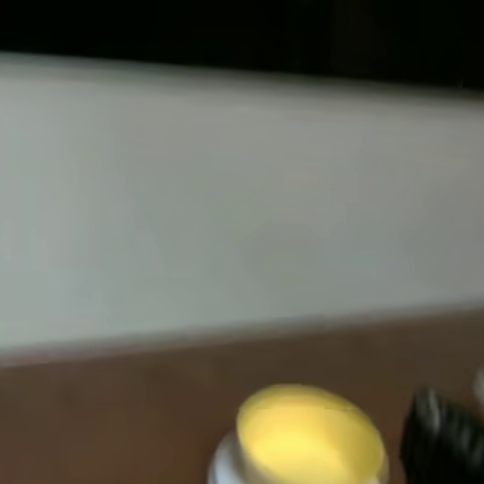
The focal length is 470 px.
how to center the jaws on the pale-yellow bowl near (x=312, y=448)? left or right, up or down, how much Right by 11.1 centimetres; down by 27.1 centimetres
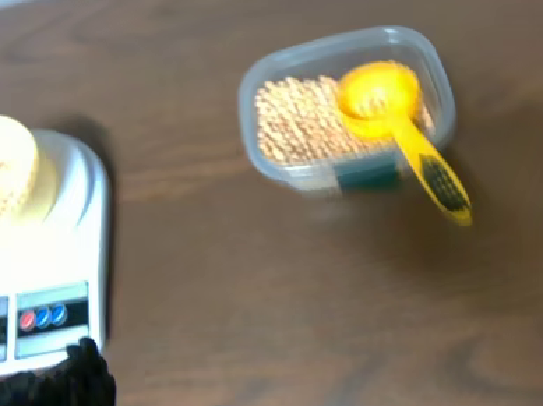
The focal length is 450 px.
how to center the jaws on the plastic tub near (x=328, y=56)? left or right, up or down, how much Right by 0.5 centimetres; up by 2.9 centimetres
